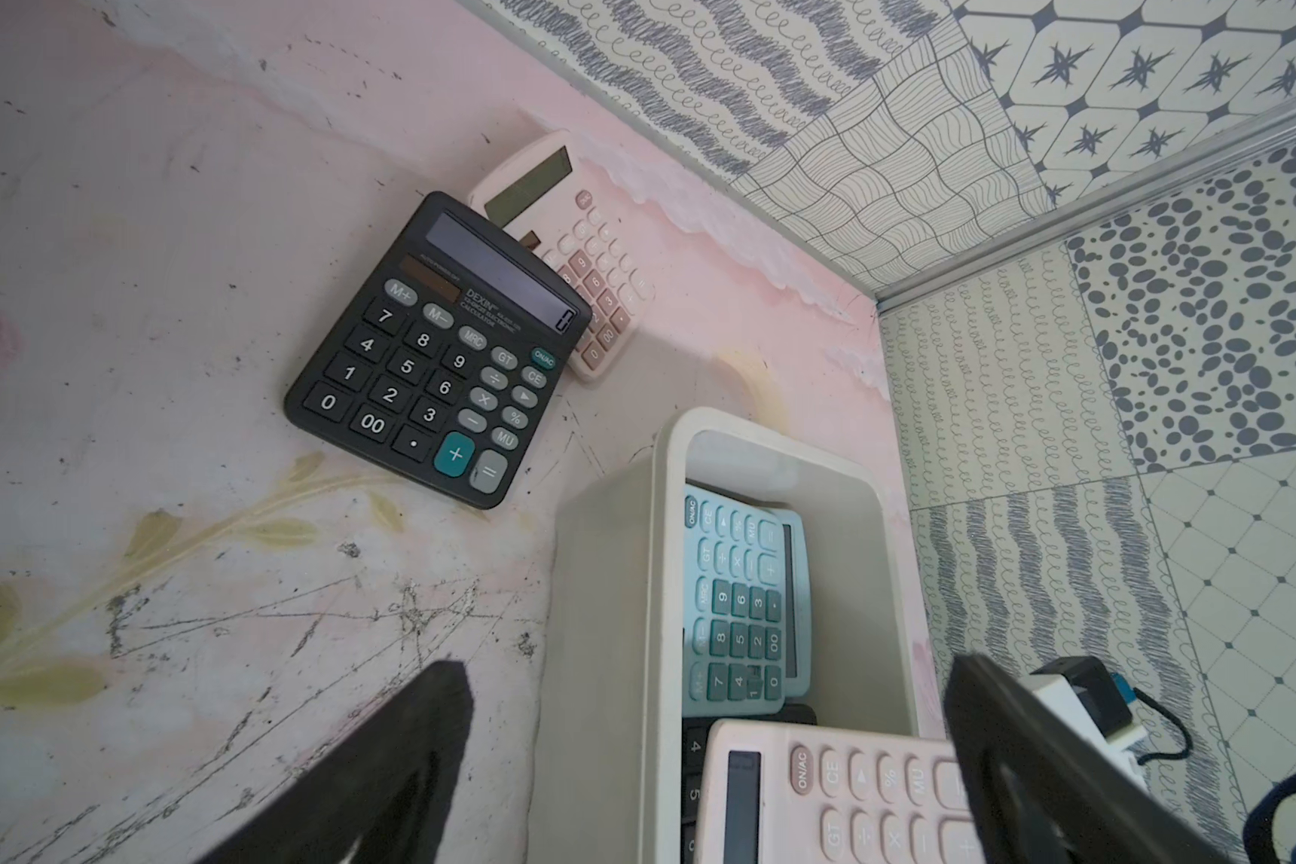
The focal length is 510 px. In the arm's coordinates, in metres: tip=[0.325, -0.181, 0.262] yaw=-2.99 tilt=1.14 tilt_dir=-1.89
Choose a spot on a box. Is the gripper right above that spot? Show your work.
Box: at (597, 625)
Spot straight below the gripper: (367, 683)
Offset right in the image ≈ 0.081 m
Offset up in the image ≈ 0.025 m
Image right, in the arm's axes = (cos(yaw), sin(yaw)) = (cos(-2.99), sin(-2.99)) = (-0.989, -0.151)
Image up, in the arm's axes = (-sin(yaw), cos(yaw)) = (0.151, -0.989)
Move = offset right × image right + offset up × image up = 0.081 × (-0.989, -0.151) + 0.025 × (0.151, -0.989) = (-0.076, -0.037) m
Target = tip + move = (0.325, -0.181) + (-0.076, -0.037) = (0.249, -0.218) m
Length of the move = √((-0.076)² + (-0.037)²) = 0.085 m
Lined up (within 0.02 m)? 0.085 ≥ 0.02, so no
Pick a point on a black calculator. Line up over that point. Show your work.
Black calculator: at (440, 351)
Spot straight below the gripper: (367, 683)
Offset right in the image ≈ -0.012 m (measured parallel to the ground, though from here the point appears right of the landing spot)
Offset up in the image ≈ 0.162 m
Image right, in the arm's axes = (cos(yaw), sin(yaw)) = (cos(-2.99), sin(-2.99)) = (-0.989, -0.151)
Image up, in the arm's axes = (-sin(yaw), cos(yaw)) = (0.151, -0.989)
Move = offset right × image right + offset up × image up = -0.012 × (-0.989, -0.151) + 0.162 × (0.151, -0.989) = (0.036, -0.158) m
Target = tip + move = (0.325, -0.181) + (0.036, -0.158) = (0.361, -0.339) m
Length of the move = √(0.036² + (-0.158)²) = 0.162 m
Lined up already (within 0.02 m)? 0.162 ≥ 0.02, so no
